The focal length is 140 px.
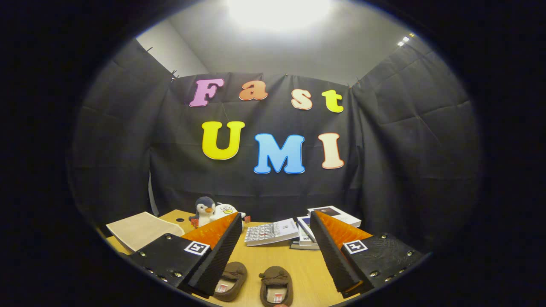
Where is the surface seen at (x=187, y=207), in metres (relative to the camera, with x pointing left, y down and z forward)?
(0.697, 0.435, 0.873)

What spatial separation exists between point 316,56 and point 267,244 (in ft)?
8.514

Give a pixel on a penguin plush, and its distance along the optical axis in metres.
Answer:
(204,212), 0.559 metres

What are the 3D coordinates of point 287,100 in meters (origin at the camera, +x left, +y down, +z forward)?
(-0.085, -0.553, 1.068)

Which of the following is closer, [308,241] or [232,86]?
[308,241]

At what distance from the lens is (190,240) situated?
6.8 centimetres

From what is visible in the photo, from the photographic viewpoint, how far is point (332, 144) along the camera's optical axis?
1034mm

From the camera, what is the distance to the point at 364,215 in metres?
0.811

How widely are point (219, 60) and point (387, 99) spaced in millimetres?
2631

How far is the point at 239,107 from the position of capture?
1.031m

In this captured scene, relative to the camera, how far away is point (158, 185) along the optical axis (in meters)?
0.845

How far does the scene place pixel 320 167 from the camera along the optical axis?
101.4 cm

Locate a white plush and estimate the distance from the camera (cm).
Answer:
(225, 210), 61.9 cm

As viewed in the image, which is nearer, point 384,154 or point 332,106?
point 384,154

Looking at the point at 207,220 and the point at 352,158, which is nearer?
the point at 207,220

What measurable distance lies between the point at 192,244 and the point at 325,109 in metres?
1.252

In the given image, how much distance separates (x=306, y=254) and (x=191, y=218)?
550 mm

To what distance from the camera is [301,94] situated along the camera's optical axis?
109.0 cm

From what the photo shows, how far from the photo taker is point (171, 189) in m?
0.870
